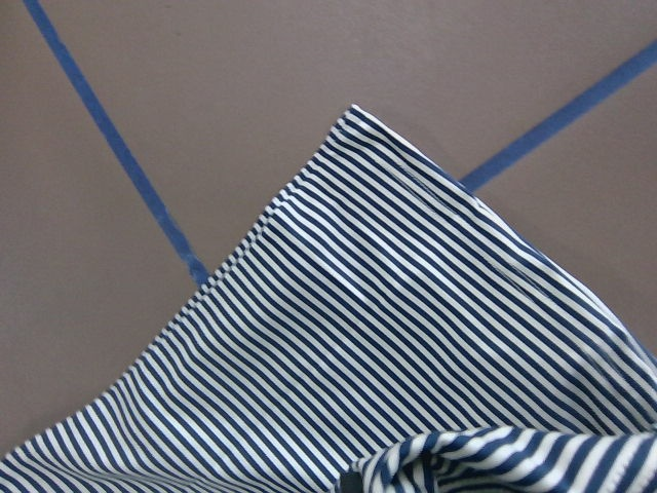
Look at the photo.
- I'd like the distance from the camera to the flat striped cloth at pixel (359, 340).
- 25.0 cm.
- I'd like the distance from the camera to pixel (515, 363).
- 22.9 cm.
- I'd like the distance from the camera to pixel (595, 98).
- 24.6 cm.
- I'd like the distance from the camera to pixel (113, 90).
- 30.9 cm.
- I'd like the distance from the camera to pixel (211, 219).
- 28.4 cm.
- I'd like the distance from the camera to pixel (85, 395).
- 28.8 cm.
